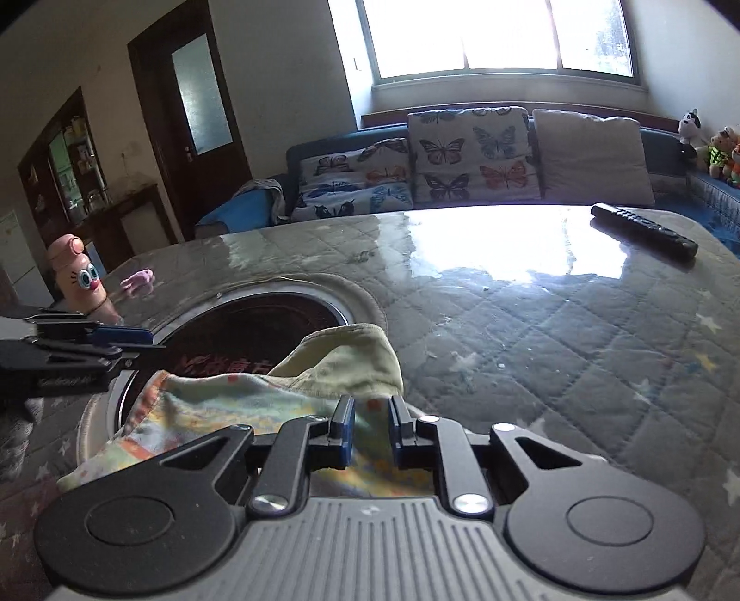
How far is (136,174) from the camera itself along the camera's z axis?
2207 millimetres

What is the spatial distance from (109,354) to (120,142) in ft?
10.275

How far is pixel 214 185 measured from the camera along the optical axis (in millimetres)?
2363

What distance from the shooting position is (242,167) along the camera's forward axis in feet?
6.644

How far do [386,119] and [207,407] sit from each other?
2.071m

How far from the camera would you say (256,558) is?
0.134 ft

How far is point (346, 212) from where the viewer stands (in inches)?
59.40

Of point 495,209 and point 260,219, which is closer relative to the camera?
point 495,209

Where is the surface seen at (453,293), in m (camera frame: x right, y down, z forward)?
(0.073, -0.024, 0.293)

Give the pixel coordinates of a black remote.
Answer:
[643,229]

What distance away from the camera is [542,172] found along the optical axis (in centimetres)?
138.7

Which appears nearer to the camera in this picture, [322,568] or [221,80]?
[322,568]

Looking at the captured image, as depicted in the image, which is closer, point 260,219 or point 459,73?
point 260,219

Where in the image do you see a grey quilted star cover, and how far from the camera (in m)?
[555, 346], 0.216 m

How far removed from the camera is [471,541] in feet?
0.147

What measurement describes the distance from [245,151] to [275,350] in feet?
7.013

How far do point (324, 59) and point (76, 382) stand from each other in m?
2.057

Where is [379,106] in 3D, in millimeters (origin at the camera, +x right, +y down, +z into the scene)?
(68, -1533, 2118)

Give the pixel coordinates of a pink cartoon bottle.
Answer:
[81, 277]

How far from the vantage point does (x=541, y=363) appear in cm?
20.8
